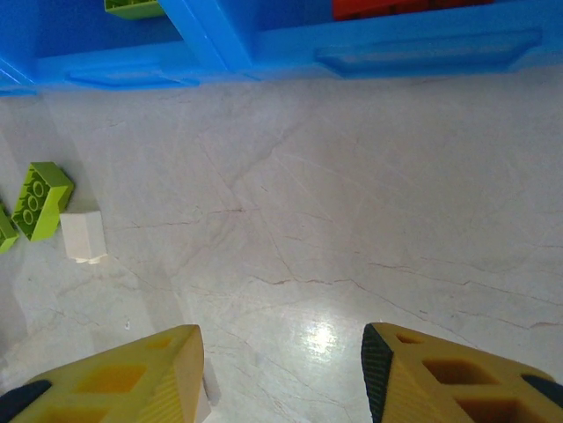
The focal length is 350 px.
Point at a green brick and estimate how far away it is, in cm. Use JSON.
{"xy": [47, 189], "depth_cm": 28.2}
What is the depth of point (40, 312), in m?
0.35
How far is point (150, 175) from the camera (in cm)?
25.7
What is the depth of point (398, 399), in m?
0.07
